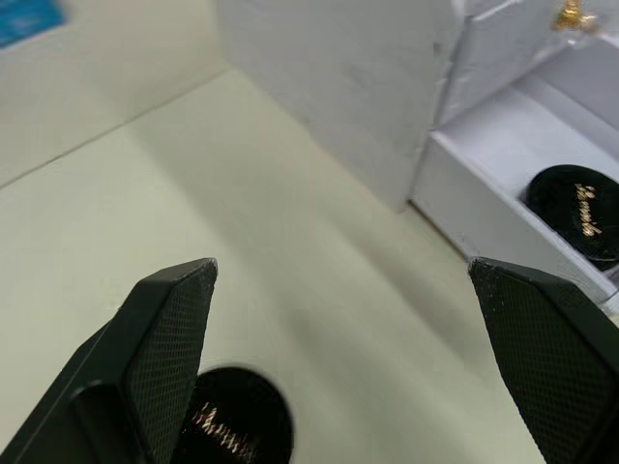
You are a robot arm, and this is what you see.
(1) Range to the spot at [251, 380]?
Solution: 14.7 centimeters, roughly.
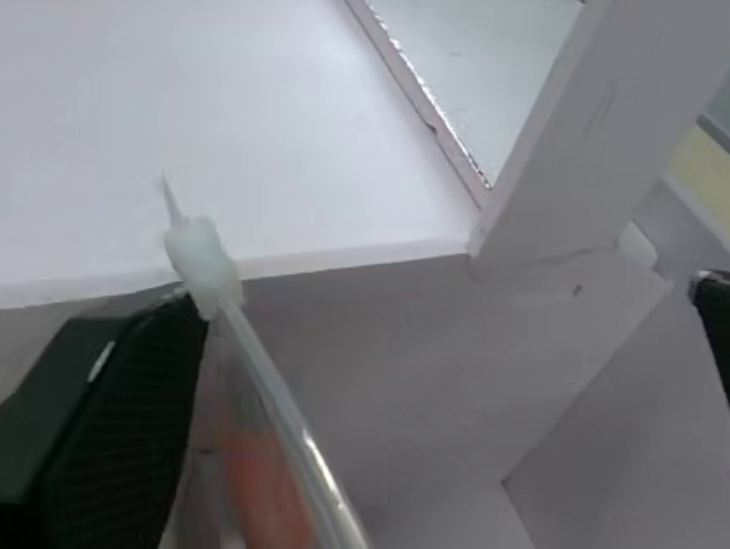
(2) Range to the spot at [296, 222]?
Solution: 13.7 centimeters, roughly.
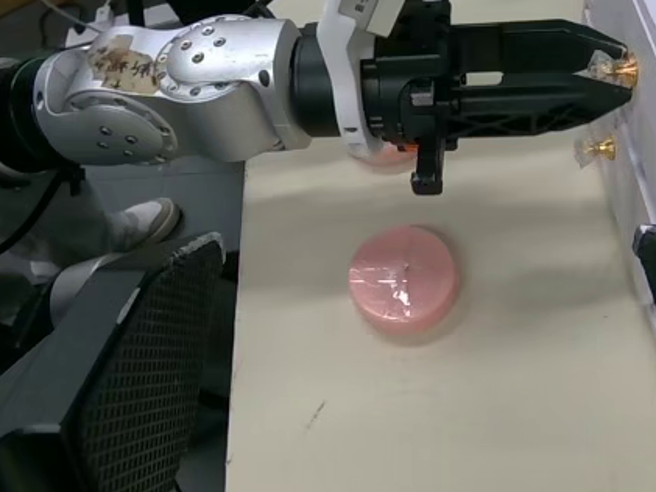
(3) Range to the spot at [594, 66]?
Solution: 24.1 centimeters, roughly.
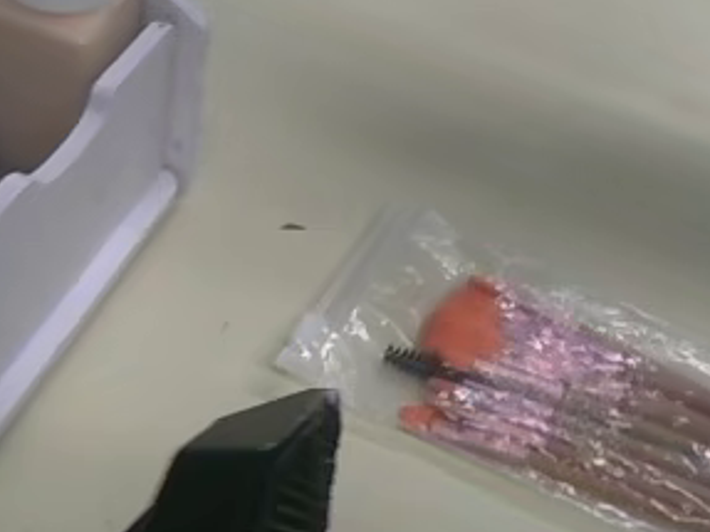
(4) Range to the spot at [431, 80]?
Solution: 38.7 centimeters, roughly.
